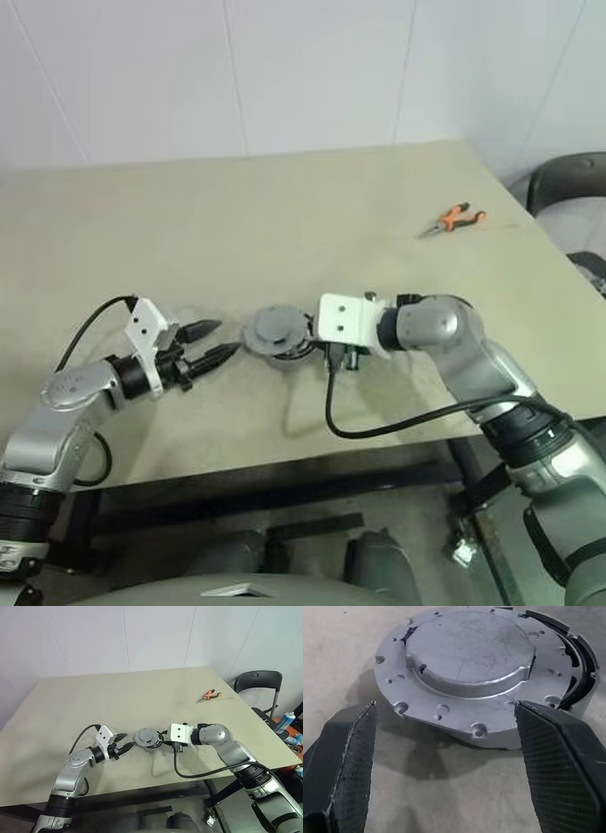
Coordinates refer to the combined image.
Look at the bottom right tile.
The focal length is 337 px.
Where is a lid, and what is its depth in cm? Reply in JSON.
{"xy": [471, 670], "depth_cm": 15.6}
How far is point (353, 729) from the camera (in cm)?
7.8
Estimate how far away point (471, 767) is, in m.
0.17
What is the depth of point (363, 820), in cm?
8.0
